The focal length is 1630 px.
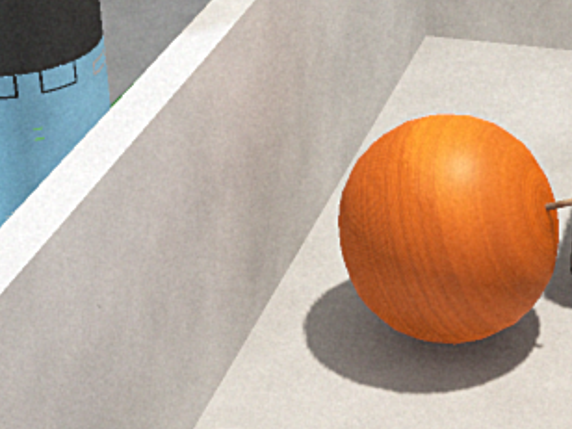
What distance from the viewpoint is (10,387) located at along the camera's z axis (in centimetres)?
39.8

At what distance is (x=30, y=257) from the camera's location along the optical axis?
402 millimetres

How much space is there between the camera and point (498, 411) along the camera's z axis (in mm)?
535

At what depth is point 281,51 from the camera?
579 mm

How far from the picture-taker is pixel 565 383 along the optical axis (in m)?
0.547
